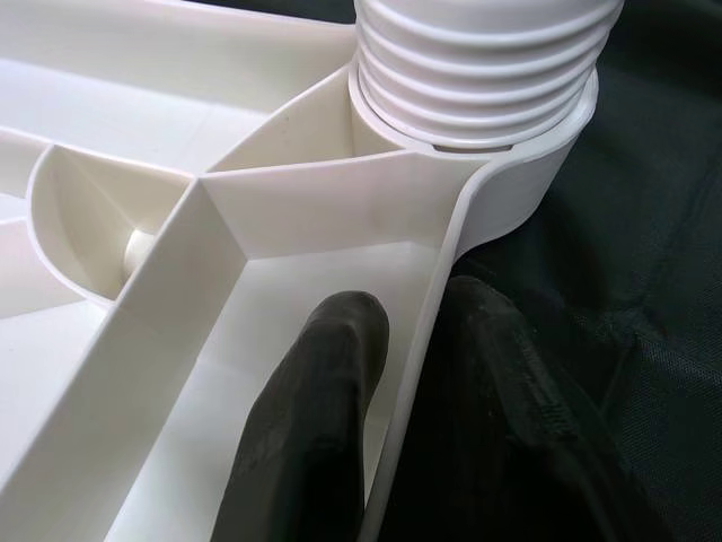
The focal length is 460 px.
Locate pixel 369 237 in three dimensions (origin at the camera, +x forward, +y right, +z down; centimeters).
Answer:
(13.0, 0.1, -0.9)

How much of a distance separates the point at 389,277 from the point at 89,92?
0.16 m

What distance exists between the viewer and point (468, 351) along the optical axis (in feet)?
0.24

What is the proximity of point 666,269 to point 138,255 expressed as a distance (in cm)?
14.8

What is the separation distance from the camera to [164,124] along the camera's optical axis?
0.580 ft

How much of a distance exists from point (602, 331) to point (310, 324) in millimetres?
76

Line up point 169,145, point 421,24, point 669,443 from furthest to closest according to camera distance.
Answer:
point 169,145 → point 669,443 → point 421,24

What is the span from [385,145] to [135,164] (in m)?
0.07

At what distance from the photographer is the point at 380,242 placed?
0.438 ft

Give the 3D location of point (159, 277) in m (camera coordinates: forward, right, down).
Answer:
(0.109, -0.049, 0.002)

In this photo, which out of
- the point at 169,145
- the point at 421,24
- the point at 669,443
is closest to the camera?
the point at 421,24

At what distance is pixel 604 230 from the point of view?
12.7 cm

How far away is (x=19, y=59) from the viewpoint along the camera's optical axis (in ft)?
0.64

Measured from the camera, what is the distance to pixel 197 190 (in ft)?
0.38

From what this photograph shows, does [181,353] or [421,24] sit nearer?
[421,24]

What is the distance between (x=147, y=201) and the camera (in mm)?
128

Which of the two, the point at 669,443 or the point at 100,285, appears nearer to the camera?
the point at 669,443

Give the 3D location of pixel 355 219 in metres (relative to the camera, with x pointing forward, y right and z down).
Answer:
(0.120, -0.002, -0.013)

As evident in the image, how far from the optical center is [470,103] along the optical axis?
8.8cm

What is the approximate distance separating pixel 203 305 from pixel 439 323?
0.07 meters

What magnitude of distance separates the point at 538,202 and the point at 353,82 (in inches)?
2.25

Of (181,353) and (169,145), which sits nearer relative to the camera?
(181,353)

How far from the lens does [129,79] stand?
0.18m
